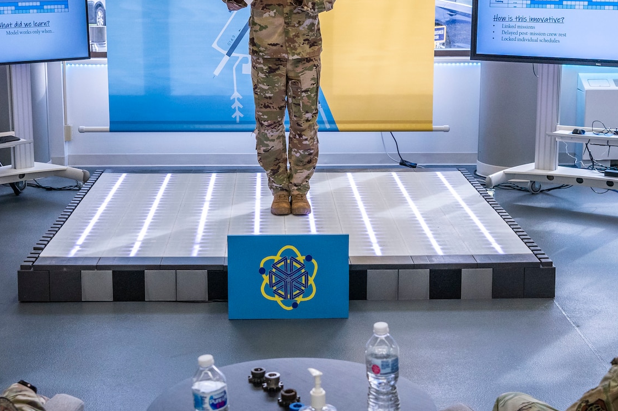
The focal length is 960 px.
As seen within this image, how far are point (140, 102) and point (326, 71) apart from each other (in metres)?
1.29

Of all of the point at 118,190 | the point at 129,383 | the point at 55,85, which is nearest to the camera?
the point at 129,383

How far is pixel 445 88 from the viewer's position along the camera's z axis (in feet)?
23.3

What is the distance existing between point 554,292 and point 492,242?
1.37ft

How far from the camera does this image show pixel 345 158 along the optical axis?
7.18 m

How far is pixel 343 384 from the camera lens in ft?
7.60

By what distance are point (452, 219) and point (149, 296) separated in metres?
1.70

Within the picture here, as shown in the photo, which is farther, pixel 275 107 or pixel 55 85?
pixel 55 85

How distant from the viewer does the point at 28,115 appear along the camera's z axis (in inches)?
250

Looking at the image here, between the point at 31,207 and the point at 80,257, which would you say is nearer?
the point at 80,257

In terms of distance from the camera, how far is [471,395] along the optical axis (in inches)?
136

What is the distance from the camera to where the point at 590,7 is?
583 cm

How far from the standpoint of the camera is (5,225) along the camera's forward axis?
5731 millimetres

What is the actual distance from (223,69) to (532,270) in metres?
2.90

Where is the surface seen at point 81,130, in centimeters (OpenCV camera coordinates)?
(-158, -52, 662)

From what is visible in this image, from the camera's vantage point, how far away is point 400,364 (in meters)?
3.72

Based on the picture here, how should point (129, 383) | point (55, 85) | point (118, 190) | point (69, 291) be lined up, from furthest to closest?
point (55, 85) → point (118, 190) → point (69, 291) → point (129, 383)

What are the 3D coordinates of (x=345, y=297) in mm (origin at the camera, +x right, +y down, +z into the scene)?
(158, 401, 4194)

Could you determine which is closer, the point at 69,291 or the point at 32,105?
the point at 69,291

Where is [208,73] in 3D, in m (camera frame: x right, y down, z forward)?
(-0.68, -0.90, 6.53)

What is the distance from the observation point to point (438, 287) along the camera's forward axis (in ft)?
14.7

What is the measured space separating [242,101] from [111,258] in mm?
2359

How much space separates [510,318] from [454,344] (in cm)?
42
